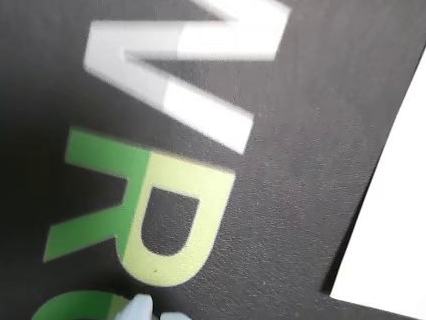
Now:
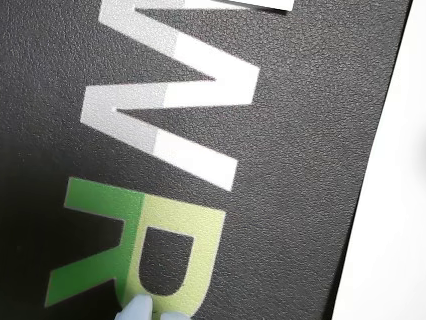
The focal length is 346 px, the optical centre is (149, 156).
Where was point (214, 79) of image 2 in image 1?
[237, 20]
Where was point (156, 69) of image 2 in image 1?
[172, 5]
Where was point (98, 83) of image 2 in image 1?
[105, 18]
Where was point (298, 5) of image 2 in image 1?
out of view
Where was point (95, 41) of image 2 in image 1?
out of view
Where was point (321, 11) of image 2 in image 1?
out of view
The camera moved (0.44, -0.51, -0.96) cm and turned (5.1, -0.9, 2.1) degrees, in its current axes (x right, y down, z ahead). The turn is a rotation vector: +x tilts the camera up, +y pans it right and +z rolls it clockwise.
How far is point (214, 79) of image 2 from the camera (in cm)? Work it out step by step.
In image 1: (237, 20)
Lens distortion: small
Without the rotation = (237, 20) rotated by (-5.1, 0.9, -2.1) degrees = (236, 51)
Parallax in y = 51 - 79 = -28 px
Pixels from centre = 51 - 156 = -105 px
Depth = (focal length * move down - pixels from centre * move ahead) / parallax = (346 * (-0.51) - (-105) * (-0.96)) / (-28) = (-176.46 - 100.8) / (-28) = -277.26 / (-28) = 9.9 cm
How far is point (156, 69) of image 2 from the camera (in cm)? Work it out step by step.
In image 1: (172, 5)
Lens distortion: small
Without the rotation = (172, 5) rotated by (-5.1, 0.9, -2.1) degrees = (172, 39)
Parallax in y = 39 - 69 = -30 px
Pixels from centre = 39 - 156 = -117 px
Depth = (focal length * move down - pixels from centre * move ahead) / parallax = (346 * (-0.51) - (-117) * (-0.96)) / (-30) = (-176.46 - 112.32) / (-30) = -288.78 / (-30) = 9.6 cm
